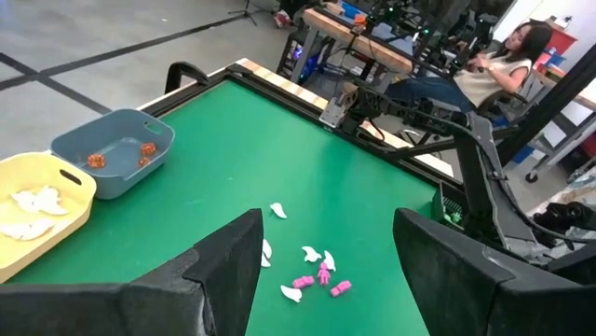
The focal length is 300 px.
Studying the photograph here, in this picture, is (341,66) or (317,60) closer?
(317,60)

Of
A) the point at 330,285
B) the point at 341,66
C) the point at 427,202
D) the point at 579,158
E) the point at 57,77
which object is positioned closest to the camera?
the point at 330,285

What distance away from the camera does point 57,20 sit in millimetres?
2091

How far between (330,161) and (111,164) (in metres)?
0.45

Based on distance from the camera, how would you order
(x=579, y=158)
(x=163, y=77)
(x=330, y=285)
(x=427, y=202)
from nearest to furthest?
(x=330, y=285) < (x=427, y=202) < (x=163, y=77) < (x=579, y=158)

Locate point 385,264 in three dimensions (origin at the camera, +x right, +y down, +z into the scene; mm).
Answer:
(152, 171, 547)

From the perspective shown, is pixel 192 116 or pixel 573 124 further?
pixel 573 124

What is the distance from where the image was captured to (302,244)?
20.00 inches

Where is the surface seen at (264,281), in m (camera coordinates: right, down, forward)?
(-0.052, 0.159, 0.431)

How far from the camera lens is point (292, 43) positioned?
2621 millimetres

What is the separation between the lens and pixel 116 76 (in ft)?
6.22

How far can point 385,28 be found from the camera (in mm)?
2300

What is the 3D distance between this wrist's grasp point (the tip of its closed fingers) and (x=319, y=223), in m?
0.46

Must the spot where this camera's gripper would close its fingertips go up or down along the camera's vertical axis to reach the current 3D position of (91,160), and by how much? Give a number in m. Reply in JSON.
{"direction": "up", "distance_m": 0.035}

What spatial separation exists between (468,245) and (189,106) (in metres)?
0.68

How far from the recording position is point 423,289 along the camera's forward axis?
85 mm

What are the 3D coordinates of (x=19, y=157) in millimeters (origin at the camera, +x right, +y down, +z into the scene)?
(-338, -16, 358)

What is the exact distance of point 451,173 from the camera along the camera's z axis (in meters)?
0.92

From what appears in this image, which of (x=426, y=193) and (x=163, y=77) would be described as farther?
(x=163, y=77)

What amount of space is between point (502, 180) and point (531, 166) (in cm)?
397.8

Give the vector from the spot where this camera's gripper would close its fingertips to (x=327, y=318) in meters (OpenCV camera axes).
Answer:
(0.027, 0.190, 0.316)

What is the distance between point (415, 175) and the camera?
0.84 metres

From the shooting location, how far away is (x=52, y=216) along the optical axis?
374 millimetres

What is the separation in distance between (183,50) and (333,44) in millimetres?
1326

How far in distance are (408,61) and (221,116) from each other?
1.64 m

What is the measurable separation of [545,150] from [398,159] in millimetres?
3407

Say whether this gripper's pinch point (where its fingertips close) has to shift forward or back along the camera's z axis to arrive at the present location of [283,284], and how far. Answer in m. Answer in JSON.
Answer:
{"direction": "forward", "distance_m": 0.330}
